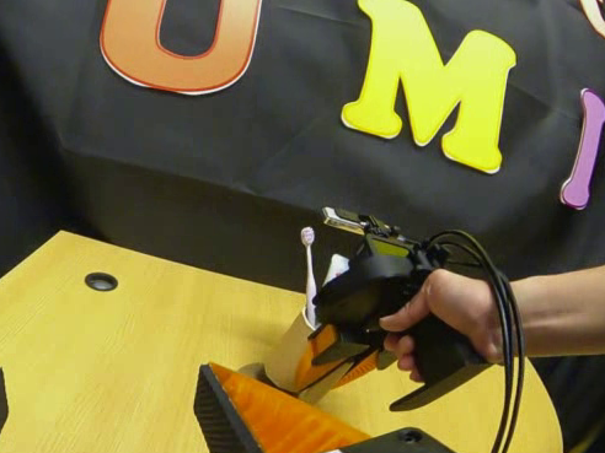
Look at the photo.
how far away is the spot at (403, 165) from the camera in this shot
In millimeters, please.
709
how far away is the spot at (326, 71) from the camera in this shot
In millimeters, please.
642
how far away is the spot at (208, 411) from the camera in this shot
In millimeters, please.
126
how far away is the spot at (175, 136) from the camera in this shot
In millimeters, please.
625
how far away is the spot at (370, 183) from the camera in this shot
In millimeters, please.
708
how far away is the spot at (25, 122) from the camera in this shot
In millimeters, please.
554
